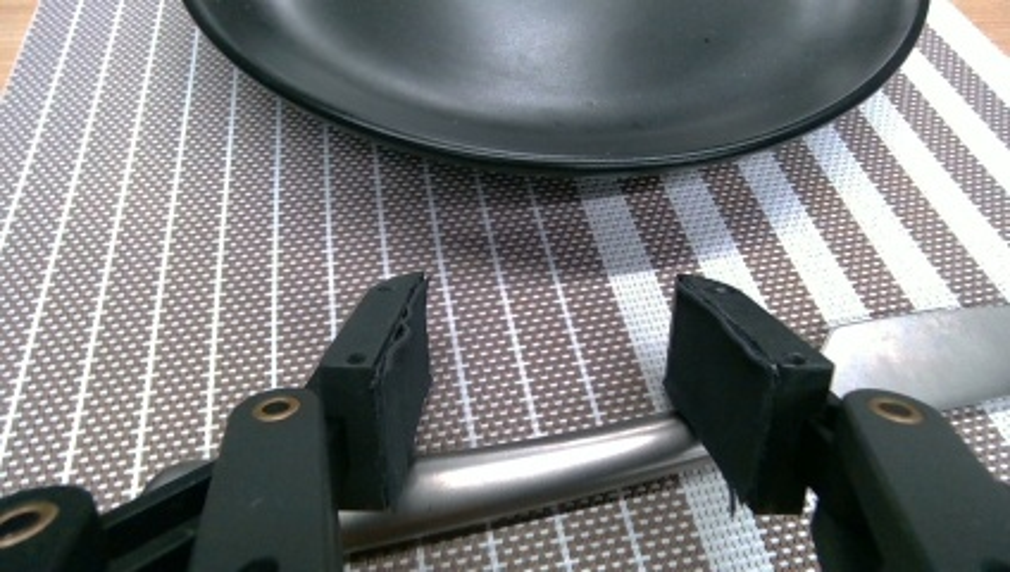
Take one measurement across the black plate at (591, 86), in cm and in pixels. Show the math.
True span ~ 13.5 cm
Opposite edges: (270, 85), (877, 85)
Span in pixels = 877 - 270 = 607 px
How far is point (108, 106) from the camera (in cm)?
14.6
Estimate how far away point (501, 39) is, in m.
0.153
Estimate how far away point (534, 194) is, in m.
0.133
